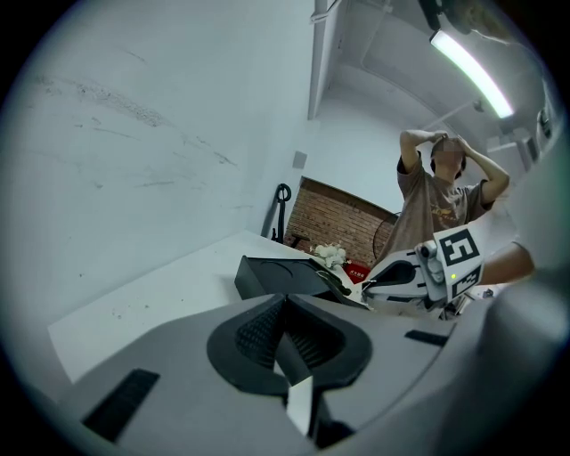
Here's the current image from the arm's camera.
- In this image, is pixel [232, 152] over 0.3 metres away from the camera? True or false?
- True.
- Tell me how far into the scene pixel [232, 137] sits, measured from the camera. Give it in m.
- 0.350 metres.
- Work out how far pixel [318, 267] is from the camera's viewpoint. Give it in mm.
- 421 millimetres.
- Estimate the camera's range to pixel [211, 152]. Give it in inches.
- 11.8 inches.
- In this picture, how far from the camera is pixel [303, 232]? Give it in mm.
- 2038 millimetres.
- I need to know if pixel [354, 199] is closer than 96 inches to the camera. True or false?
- True.
